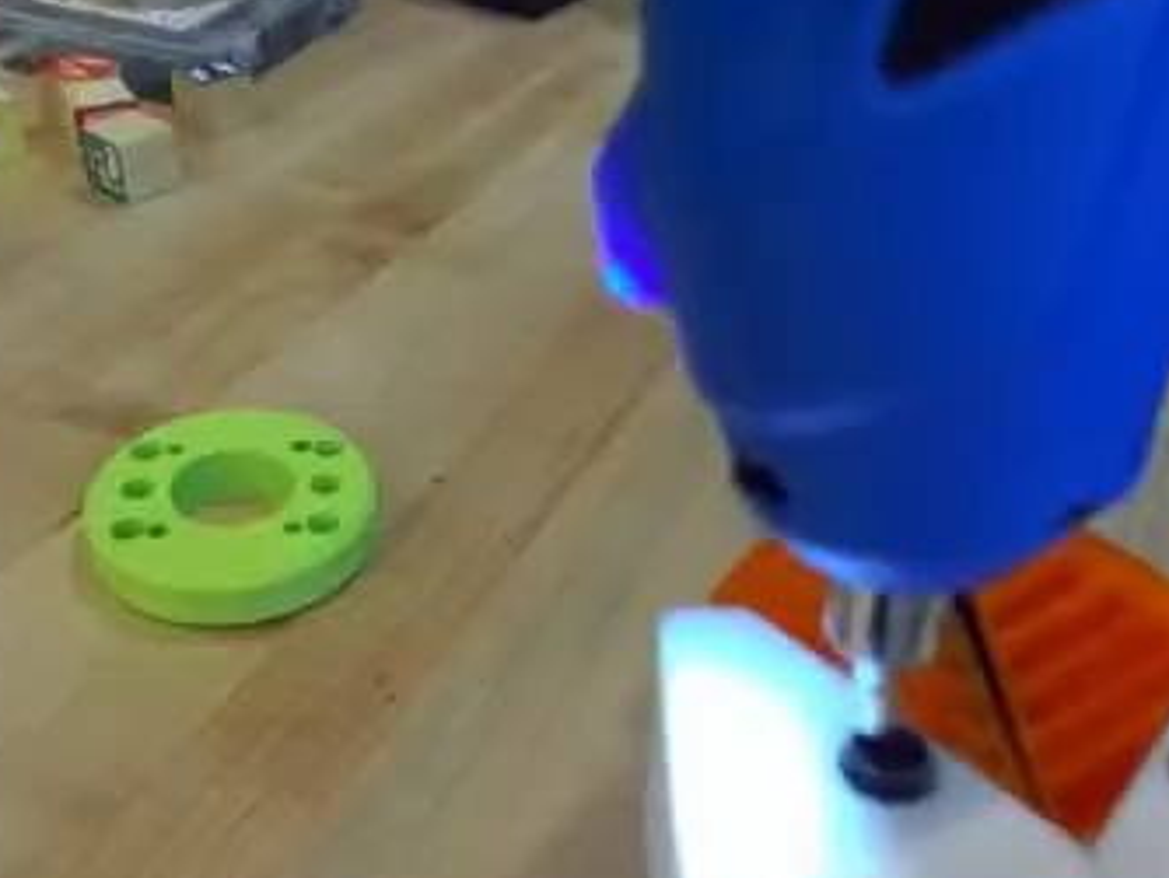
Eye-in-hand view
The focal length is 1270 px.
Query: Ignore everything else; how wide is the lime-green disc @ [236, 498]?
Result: roughly 8.6 cm
